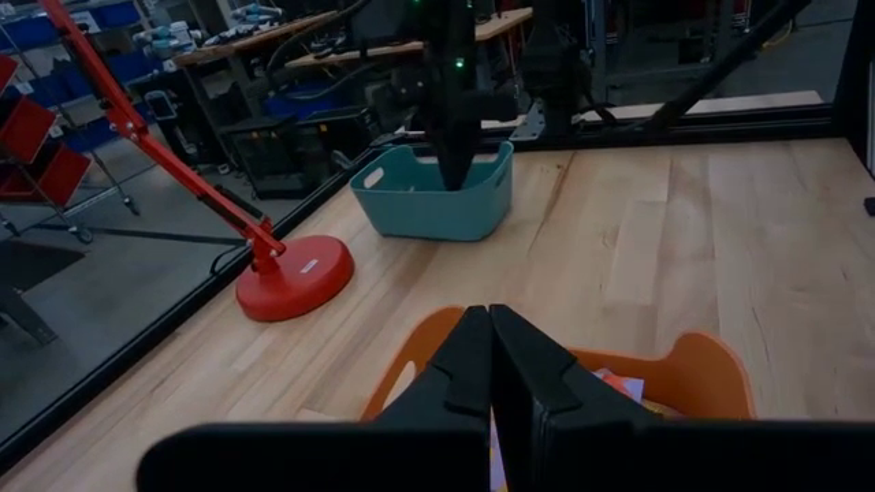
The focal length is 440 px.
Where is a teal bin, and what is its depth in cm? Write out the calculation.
Location: (412, 209)
Edges: (356, 196), (510, 190)
Size in the image = sqrt((510 - 356)^2 + (196 - 190)^2) = 154 px
Actual size ≈ 19.8 cm
Depth = focal length * actual size / size in the image = 440 * 19.8 / 154 = 56.6 cm
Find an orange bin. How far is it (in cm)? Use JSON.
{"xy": [697, 383], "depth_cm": 26.7}
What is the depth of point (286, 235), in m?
0.69
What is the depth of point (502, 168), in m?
0.52
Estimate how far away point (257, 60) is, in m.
3.53
